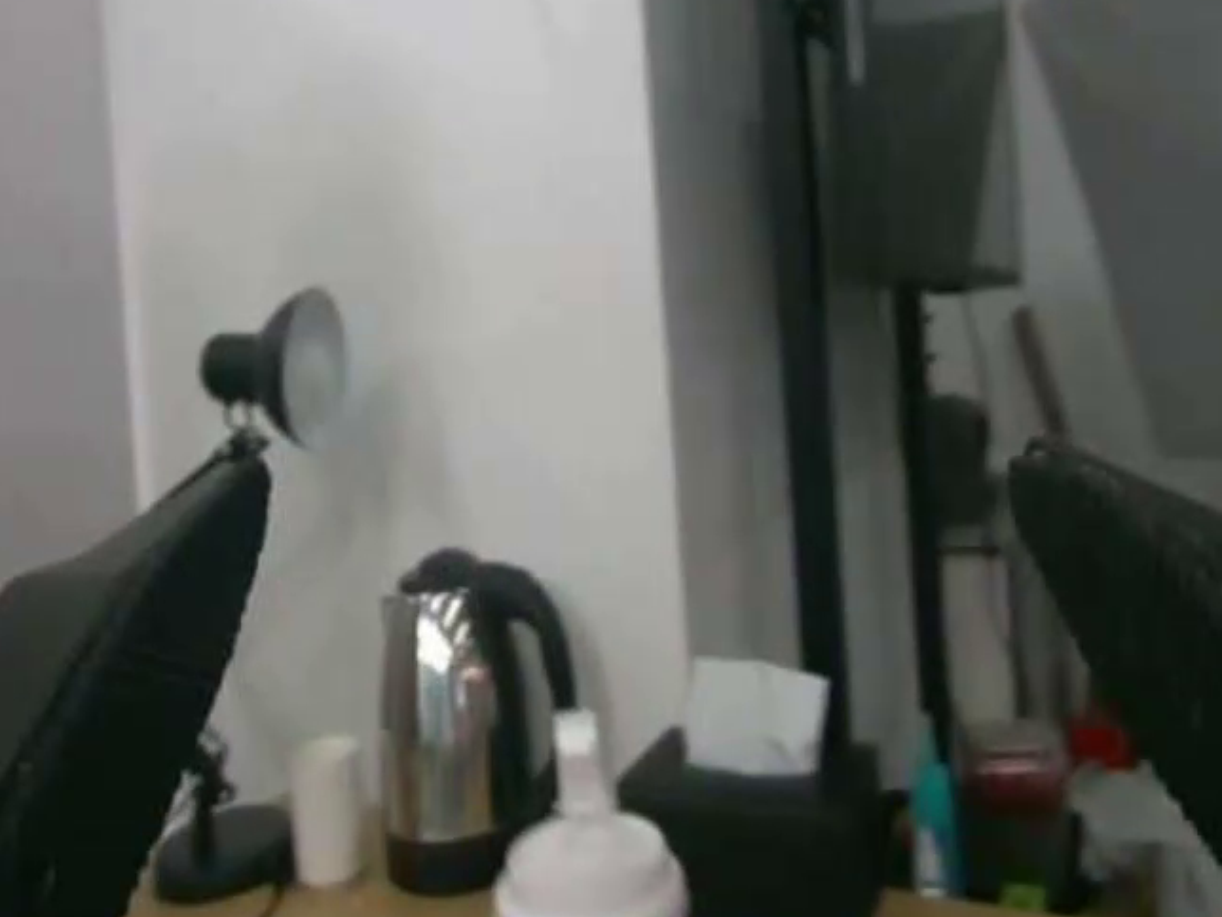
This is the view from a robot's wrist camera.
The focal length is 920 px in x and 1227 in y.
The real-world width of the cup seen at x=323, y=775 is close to 68 mm.
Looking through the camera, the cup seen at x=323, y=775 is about 893 mm away.
